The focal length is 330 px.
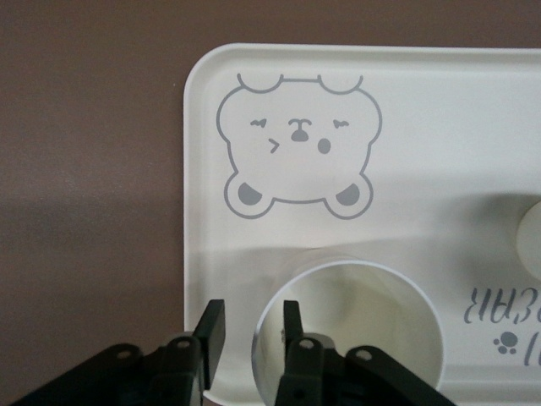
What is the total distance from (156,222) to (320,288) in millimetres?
113

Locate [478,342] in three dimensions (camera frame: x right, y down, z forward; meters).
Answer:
(0.135, 0.089, 0.214)

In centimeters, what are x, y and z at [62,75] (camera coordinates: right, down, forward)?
(-13.4, -8.3, 20.5)

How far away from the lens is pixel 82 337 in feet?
0.70

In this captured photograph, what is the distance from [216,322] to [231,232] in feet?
0.24

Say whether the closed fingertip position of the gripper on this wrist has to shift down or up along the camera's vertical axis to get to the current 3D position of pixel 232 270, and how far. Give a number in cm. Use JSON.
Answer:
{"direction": "up", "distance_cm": 2.2}

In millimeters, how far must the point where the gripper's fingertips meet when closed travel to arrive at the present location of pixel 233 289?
47

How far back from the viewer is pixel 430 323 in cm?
14.5

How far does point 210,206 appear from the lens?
20.6cm

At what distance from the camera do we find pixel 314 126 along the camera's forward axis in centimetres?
20.6

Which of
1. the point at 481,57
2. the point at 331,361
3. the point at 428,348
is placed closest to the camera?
the point at 331,361

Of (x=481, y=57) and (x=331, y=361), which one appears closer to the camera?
(x=331, y=361)

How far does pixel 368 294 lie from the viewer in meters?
0.20

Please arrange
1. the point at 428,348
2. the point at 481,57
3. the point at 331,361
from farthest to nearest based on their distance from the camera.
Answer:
the point at 481,57, the point at 428,348, the point at 331,361

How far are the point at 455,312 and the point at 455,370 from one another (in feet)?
0.13

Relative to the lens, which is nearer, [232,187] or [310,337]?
[310,337]

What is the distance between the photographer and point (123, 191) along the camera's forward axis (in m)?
0.21

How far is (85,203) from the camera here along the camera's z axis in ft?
0.69

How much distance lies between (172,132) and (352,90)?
0.12 meters

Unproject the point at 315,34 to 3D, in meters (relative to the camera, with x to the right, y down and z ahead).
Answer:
(0.027, -0.109, 0.206)

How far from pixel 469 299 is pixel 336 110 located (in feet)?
0.49

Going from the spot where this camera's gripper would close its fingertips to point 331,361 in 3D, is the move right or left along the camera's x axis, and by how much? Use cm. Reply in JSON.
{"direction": "right", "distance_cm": 3.1}

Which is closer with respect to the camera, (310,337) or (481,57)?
(310,337)

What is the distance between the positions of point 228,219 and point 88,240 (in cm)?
9.2

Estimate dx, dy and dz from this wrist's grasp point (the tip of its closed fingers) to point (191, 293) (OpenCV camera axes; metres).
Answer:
(-0.041, -0.008, 0.040)

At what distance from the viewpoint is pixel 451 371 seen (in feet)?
0.70

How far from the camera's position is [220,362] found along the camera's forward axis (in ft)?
0.68
